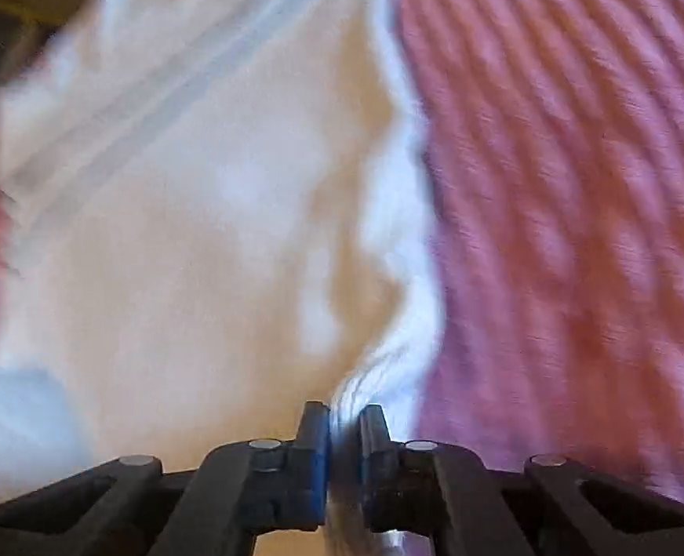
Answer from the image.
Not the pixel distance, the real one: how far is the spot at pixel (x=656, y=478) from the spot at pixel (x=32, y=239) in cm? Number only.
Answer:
43.6
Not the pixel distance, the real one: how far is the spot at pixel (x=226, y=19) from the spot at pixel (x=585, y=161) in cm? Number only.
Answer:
25.1
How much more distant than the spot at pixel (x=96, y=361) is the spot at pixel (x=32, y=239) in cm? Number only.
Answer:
9.8
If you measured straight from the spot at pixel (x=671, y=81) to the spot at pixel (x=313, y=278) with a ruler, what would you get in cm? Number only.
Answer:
14.9
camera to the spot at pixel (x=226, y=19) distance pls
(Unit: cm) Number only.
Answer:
33.7
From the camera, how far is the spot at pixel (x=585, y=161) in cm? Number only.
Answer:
18.1
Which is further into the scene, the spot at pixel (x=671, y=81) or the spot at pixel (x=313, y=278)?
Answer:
spot at pixel (x=313, y=278)
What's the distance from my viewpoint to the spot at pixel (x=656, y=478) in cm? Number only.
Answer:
13.7
